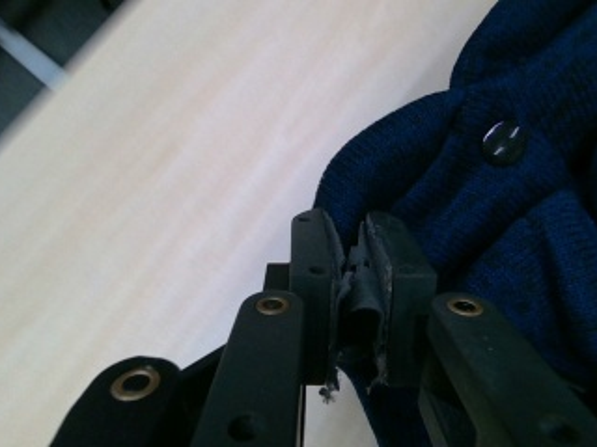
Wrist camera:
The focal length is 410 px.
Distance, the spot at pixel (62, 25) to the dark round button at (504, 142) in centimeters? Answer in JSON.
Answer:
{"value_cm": 158.1}
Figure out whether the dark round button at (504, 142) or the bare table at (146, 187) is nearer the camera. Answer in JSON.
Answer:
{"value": "dark round button"}
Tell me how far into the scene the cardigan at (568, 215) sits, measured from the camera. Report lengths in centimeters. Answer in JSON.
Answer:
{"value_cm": 9.8}
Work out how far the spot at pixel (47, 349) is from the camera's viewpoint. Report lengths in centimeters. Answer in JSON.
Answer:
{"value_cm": 21.5}
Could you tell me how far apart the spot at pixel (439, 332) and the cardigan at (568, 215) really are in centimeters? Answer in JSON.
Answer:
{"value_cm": 5.6}
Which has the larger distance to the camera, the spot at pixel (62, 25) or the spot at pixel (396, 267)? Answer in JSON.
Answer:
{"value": "spot at pixel (62, 25)"}
